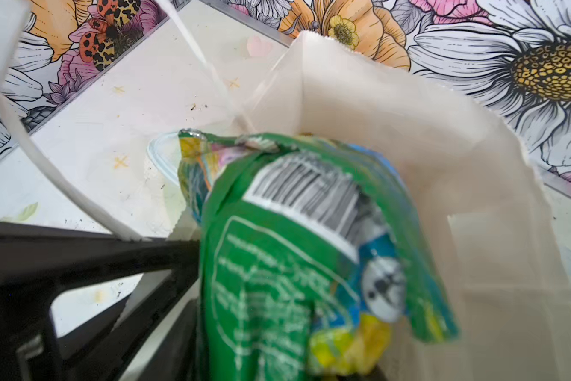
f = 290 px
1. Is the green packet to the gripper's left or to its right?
Right
